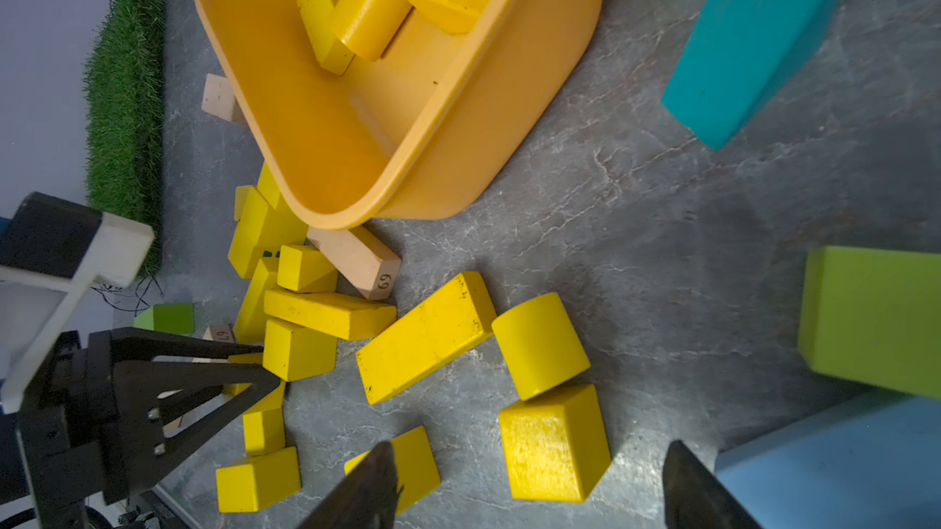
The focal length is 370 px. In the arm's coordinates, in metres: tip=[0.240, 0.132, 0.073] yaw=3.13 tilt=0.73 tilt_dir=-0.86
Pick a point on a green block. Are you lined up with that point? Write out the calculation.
Green block: pixel (900, 324)
Spot straight below the gripper: (587, 416)
Offset right in the image ≈ 0.081 m
Offset up in the image ≈ 0.037 m
Image right, in the arm's axes = (cos(yaw), sin(yaw)) = (cos(3.13), sin(3.13)) = (-1.000, 0.012)
Image up, in the arm's axes = (-sin(yaw), cos(yaw)) = (-0.012, -1.000)
Move = offset right × image right + offset up × image up = 0.081 × (-1.000, 0.012) + 0.037 × (-0.012, -1.000) = (-0.081, -0.036) m
Goal = tip + move = (0.240, 0.132) + (-0.081, -0.036) = (0.159, 0.096) m
Length of the move = √((-0.081)² + (-0.036)²) = 0.089 m
Lined up (within 0.02 m)? 0.089 ≥ 0.02, so no
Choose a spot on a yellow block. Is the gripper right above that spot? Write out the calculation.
Yellow block: pixel (554, 442)
Spot straight below the gripper: (587, 416)
Offset right in the image ≈ -0.009 m
Offset up in the image ≈ -0.007 m
Image right, in the arm's axes = (cos(yaw), sin(yaw)) = (cos(3.13), sin(3.13)) = (-1.000, 0.012)
Image up, in the arm's axes = (-sin(yaw), cos(yaw)) = (-0.012, -1.000)
Move = offset right × image right + offset up × image up = -0.009 × (-1.000, 0.012) + (-0.007) × (-0.012, -1.000) = (0.009, 0.007) m
Goal = tip + move = (0.240, 0.132) + (0.009, 0.007) = (0.249, 0.139) m
Length of the move = √(0.009² + 0.007²) = 0.011 m
Lined up (within 0.02 m)? 0.011 < 0.02, so yes
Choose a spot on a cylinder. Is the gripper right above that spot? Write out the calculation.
Cylinder: pixel (541, 343)
Spot straight below the gripper: (587, 416)
Offset right in the image ≈ -0.015 m
Offset up in the image ≈ 0.024 m
Image right, in the arm's axes = (cos(yaw), sin(yaw)) = (cos(3.13), sin(3.13)) = (-1.000, 0.012)
Image up, in the arm's axes = (-sin(yaw), cos(yaw)) = (-0.012, -1.000)
Move = offset right × image right + offset up × image up = -0.015 × (-1.000, 0.012) + 0.024 × (-0.012, -1.000) = (0.015, -0.024) m
Goal = tip + move = (0.240, 0.132) + (0.015, -0.024) = (0.255, 0.108) m
Length of the move = √(0.015² + (-0.024)²) = 0.028 m
Lined up (within 0.02 m)? 0.028 ≥ 0.02, so no
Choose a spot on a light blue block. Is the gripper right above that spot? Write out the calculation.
Light blue block: pixel (866, 481)
Spot straight below the gripper: (587, 416)
Offset right in the image ≈ 0.076 m
Offset up in the image ≈ -0.004 m
Image right, in the arm's axes = (cos(yaw), sin(yaw)) = (cos(3.13), sin(3.13)) = (-1.000, 0.012)
Image up, in the arm's axes = (-sin(yaw), cos(yaw)) = (-0.012, -1.000)
Move = offset right × image right + offset up × image up = 0.076 × (-1.000, 0.012) + (-0.004) × (-0.012, -1.000) = (-0.076, 0.005) m
Goal = tip + move = (0.240, 0.132) + (-0.076, 0.005) = (0.164, 0.137) m
Length of the move = √((-0.076)² + 0.005²) = 0.076 m
Lined up (within 0.02 m)? 0.076 ≥ 0.02, so no
